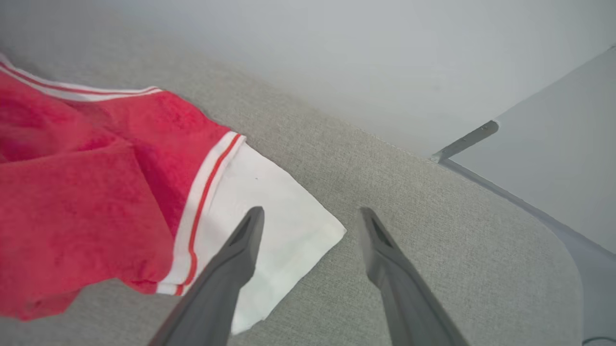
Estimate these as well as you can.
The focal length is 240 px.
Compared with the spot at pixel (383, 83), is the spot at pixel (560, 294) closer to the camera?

Yep

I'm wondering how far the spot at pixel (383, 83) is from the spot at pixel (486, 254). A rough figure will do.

273 millimetres

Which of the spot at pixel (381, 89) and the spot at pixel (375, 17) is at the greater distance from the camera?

The spot at pixel (381, 89)

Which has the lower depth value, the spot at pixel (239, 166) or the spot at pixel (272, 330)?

The spot at pixel (272, 330)

